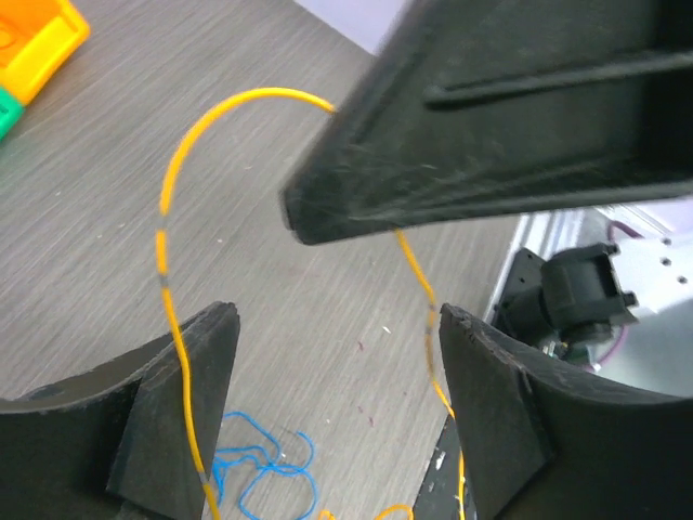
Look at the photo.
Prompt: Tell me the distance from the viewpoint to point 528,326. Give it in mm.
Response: It's 455 millimeters away.

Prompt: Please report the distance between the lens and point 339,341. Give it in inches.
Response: Approximately 16.8 inches.

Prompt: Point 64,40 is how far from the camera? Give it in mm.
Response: That's 419 millimeters.

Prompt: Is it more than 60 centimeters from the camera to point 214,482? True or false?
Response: false

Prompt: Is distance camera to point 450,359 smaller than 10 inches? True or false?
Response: true

